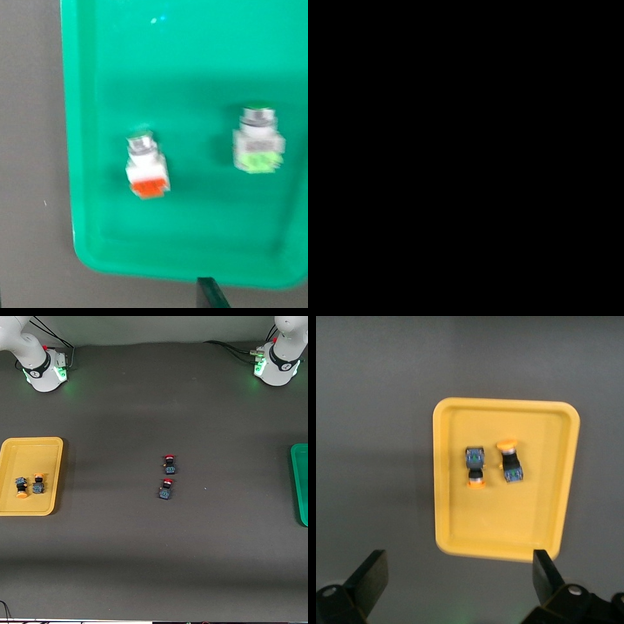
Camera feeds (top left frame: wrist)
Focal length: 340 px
(1) Which direction and how far sideways to align the fingertips with the green tray near (71,133)?
Solution: 37 millimeters left or so.
(2) Teleop check — nudging the hand 400 millimeters forward, would it still be short of the green tray near (71,133)?
Solution: no
